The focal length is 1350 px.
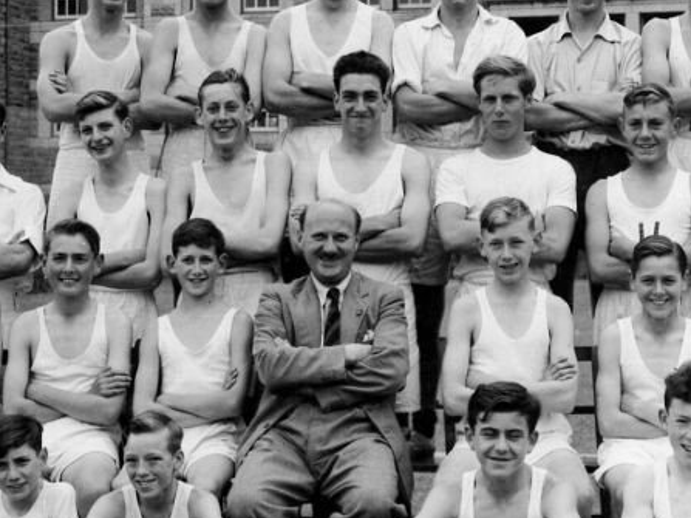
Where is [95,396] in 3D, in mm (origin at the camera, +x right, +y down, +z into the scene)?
(-1005, 553, 5452)

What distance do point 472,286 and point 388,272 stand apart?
37 centimetres

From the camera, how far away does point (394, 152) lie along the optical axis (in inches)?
232

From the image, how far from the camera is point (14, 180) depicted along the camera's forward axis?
20.6 feet

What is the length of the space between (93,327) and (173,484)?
942 millimetres

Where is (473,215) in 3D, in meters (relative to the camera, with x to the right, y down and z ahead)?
(0.55, -0.19, 5.78)

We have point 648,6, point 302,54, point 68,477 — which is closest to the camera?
point 68,477

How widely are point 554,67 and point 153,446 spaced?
111 inches

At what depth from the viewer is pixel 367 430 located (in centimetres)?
526

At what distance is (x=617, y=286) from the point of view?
5703 millimetres

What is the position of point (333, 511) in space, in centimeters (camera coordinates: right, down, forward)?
(-5, 97, 516)

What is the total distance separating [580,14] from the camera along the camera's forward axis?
6.33 meters

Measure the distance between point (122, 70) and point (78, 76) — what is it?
8.6 inches

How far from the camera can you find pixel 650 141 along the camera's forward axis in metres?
5.59

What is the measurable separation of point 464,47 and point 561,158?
693 mm

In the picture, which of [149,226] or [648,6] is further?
[648,6]

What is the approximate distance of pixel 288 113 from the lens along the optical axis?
20.6 ft

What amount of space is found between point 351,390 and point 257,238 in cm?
91

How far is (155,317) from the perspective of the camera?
580 centimetres

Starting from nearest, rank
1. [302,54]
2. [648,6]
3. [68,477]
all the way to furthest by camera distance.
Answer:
[68,477], [302,54], [648,6]

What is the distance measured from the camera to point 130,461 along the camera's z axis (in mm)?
4837

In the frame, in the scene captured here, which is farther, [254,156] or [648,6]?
[648,6]
